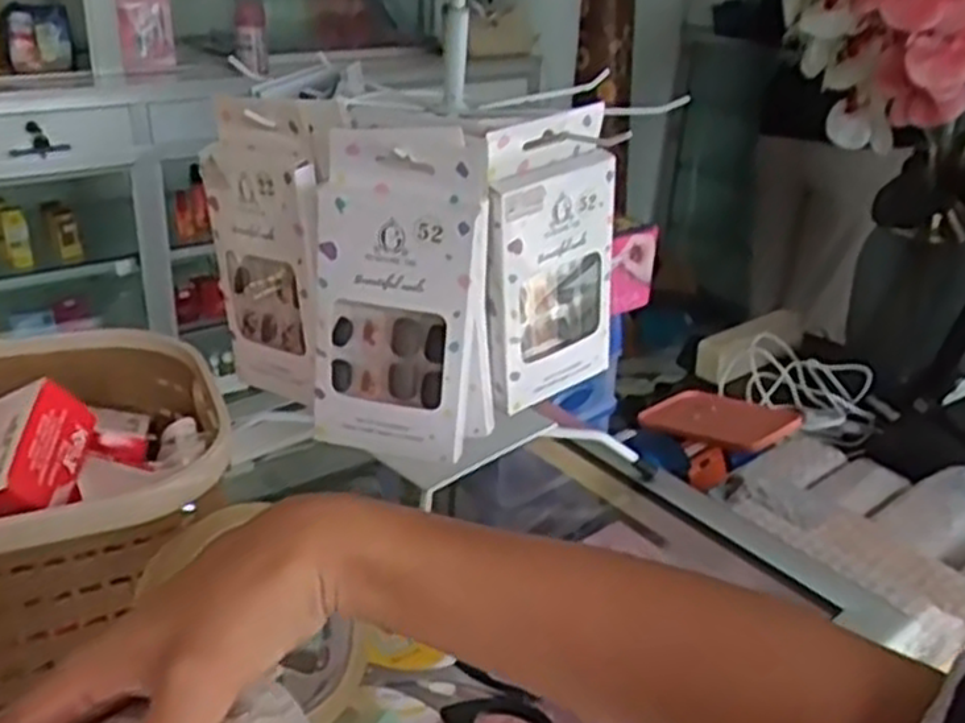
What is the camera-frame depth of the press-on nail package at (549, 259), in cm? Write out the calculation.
Opposite edges: (549, 114), (549, 397)
Physical span parallel to the image plane ~ 13.7 cm
Apparent span = 397 - 114 = 283 px
Focal length ~ 950 px
Distance from the camera = focal length * physical span / apparent span = 950 * 13.7 / 283 = 46.0 cm
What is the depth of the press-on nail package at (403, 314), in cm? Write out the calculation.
Opposite edges: (407, 129), (407, 457)
Physical span parallel to the image plane ~ 14.4 cm
Apparent span = 457 - 129 = 328 px
Distance from the camera = focal length * physical span / apparent span = 950 * 14.4 / 328 = 41.7 cm
